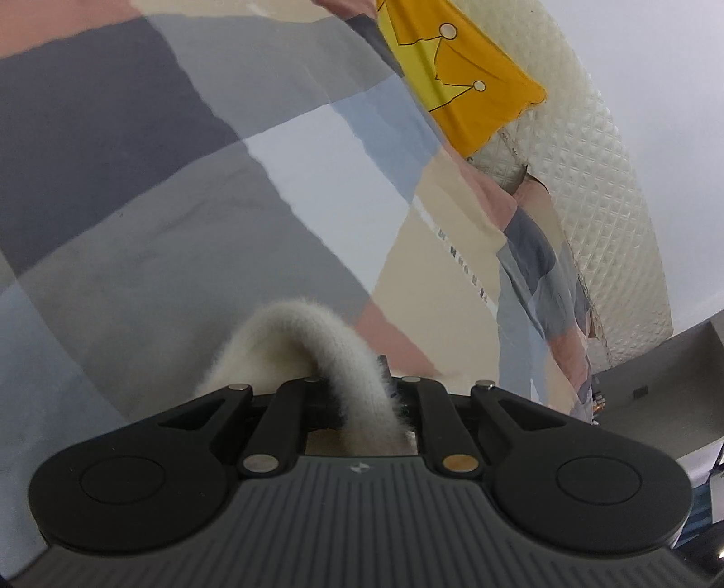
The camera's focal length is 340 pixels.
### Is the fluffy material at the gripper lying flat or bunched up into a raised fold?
Bunched up into a raised fold

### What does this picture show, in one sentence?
A black gripper is at a fluffy whitish piece of material over a bed with a multicoloured patchwork-patterned cover, with a yellow cushion-like item near the top.

### How far does the point at 192,364 lie from the point of view of this shot (millimeters)? A rough figure will do.
148 millimetres

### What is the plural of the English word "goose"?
Geese

### In this image, which is closer: the point at 537,339 or the point at 593,229?
the point at 537,339

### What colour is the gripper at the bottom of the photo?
Black

### Which would the camera see as farther away: the point at 564,146 or the patchwork bed cover at 190,235?
the point at 564,146

